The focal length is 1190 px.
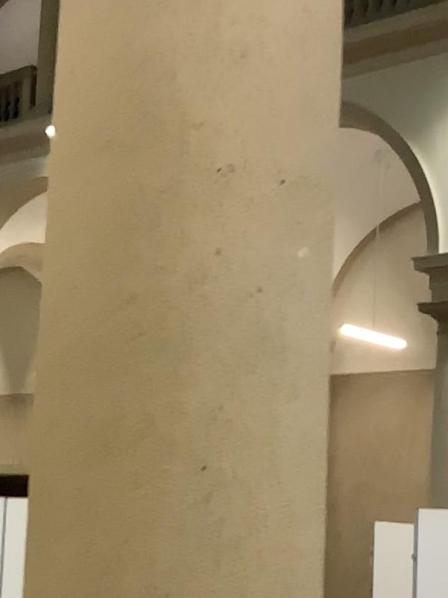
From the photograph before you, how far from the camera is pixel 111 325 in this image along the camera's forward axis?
1949 millimetres

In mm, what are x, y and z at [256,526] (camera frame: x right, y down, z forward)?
(54, 365, 1909)

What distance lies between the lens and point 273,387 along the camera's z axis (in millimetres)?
1975

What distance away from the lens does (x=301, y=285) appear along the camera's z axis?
80.9 inches

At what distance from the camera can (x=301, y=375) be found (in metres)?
2.03

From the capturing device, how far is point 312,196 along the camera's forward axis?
6.91 ft

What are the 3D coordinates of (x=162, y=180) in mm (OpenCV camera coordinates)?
(-102, -192, 1981)

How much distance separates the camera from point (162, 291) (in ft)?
6.36

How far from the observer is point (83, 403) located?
6.35ft

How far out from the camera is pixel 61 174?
210cm

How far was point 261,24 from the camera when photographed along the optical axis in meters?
2.06
